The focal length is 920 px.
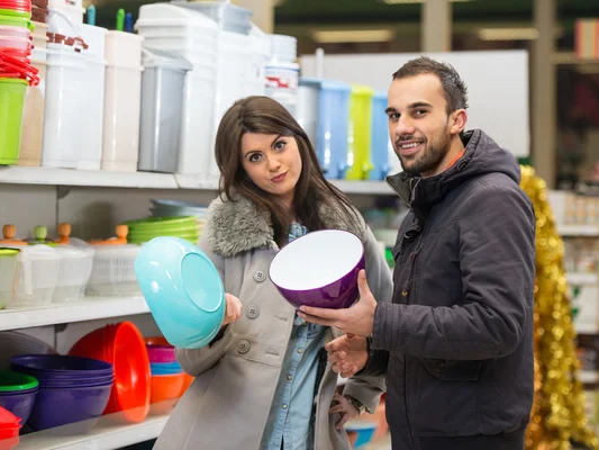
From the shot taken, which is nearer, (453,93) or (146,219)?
(453,93)

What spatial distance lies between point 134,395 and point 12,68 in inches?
44.9

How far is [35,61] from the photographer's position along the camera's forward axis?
2.45m

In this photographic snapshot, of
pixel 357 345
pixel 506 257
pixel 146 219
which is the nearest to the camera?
pixel 506 257

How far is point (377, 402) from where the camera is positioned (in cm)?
257

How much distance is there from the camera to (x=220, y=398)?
2.34 meters

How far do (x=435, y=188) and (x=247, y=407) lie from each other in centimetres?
73

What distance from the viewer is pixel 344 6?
39.4 feet

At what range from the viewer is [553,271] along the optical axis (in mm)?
4594

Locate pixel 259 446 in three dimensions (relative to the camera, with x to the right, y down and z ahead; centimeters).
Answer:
(-10, 55, 231)

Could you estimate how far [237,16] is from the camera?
3260 millimetres

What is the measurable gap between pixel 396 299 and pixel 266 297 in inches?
13.7

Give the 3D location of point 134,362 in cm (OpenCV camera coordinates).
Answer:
(-53, 44, 296)

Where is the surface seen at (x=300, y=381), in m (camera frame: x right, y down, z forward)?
(0.00, 0.40, 2.36)

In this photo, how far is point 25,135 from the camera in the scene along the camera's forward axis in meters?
2.41

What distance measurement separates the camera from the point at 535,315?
15.0ft

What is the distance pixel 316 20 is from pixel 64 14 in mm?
10205

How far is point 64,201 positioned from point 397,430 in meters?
1.58

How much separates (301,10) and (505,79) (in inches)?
324

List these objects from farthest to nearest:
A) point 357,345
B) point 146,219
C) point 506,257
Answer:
point 146,219, point 357,345, point 506,257

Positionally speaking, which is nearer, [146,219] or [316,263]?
[316,263]

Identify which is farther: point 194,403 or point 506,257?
point 194,403

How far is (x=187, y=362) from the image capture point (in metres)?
2.33
